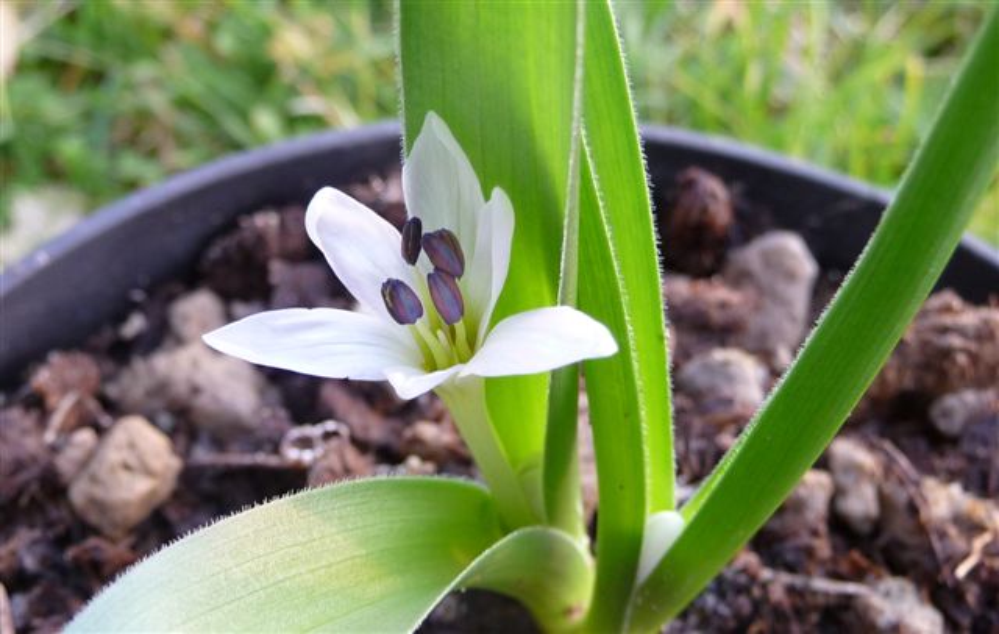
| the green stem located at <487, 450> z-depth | 162 mm. |
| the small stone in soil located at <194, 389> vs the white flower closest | The white flower. |
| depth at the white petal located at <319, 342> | 145 mm. |
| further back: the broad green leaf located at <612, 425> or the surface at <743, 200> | The surface at <743, 200>. |
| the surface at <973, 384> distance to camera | 219 mm. |
